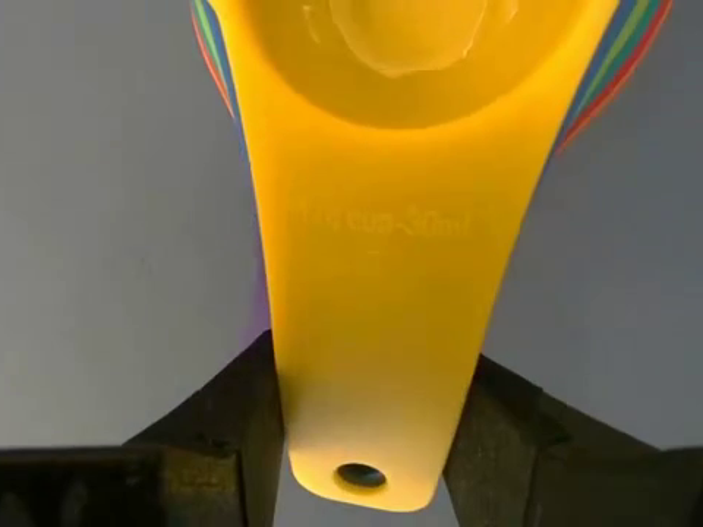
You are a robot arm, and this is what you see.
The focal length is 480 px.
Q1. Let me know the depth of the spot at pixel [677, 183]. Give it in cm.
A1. It's roughly 15.4 cm from the lens.

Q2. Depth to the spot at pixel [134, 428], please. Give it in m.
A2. It's roughly 0.180 m from the lens.

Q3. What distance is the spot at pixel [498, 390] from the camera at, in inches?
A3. 3.0 in from the camera.

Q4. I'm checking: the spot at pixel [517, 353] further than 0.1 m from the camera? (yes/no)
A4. yes

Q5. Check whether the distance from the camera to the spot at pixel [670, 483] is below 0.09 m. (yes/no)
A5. yes

